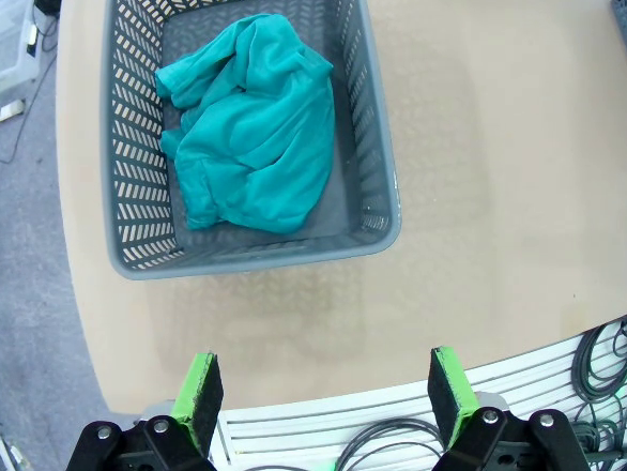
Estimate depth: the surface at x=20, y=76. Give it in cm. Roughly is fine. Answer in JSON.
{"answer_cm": 120}
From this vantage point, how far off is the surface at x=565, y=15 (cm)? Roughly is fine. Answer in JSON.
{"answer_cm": 39}
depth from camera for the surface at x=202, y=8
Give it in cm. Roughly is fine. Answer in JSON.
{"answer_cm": 38}
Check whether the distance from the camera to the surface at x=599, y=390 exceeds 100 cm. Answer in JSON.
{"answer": false}
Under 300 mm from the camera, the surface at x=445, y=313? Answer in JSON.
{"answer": false}
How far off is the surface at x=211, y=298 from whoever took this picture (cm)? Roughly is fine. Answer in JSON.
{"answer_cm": 40}
